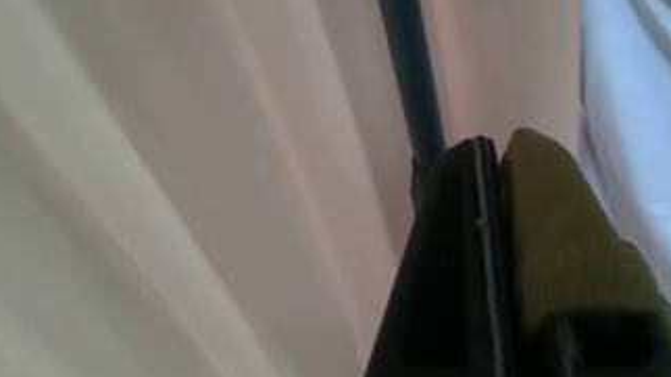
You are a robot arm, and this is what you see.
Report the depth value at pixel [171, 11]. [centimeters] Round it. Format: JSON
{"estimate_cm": 55}
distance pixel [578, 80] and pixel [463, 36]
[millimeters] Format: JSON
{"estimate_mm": 114}
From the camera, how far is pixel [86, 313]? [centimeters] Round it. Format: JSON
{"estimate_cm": 83}
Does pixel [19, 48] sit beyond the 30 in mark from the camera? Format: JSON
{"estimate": false}
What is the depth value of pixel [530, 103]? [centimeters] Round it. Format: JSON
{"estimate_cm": 59}
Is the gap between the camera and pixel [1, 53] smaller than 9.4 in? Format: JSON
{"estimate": false}
